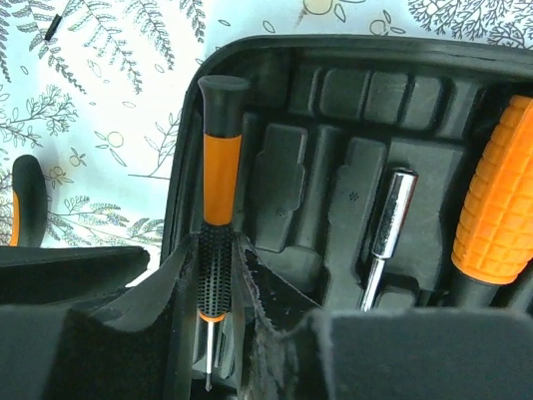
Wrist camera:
Q1. The distance from the gripper fingertips to the fat orange handle at (494, 235) is what?
A1. 94 mm

Q2. How far past the fingertips, in the pointing direction, is the slim precision screwdriver at (224, 91)?
A2. 13 mm

